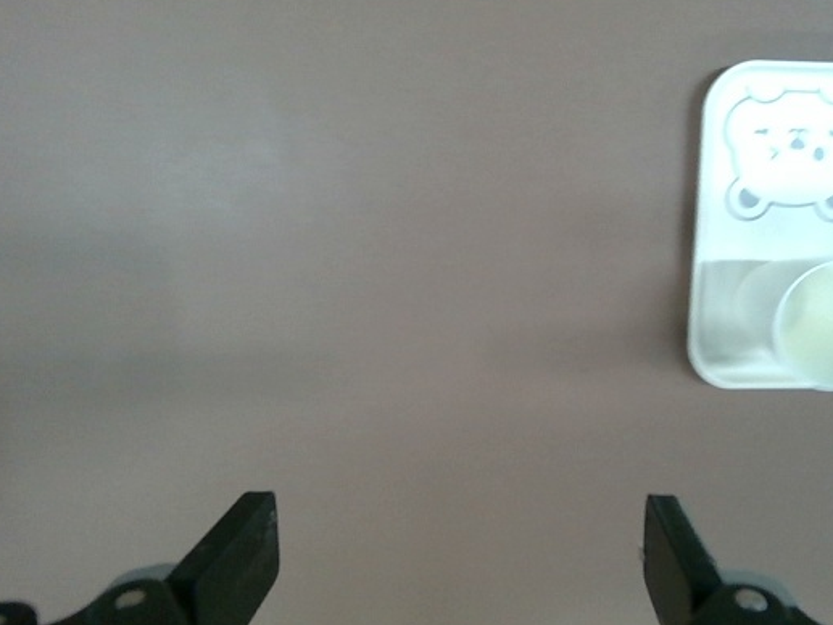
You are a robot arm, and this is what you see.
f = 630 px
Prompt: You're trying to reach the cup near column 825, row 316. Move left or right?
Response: right

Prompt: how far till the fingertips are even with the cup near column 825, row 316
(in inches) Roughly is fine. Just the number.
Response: 11

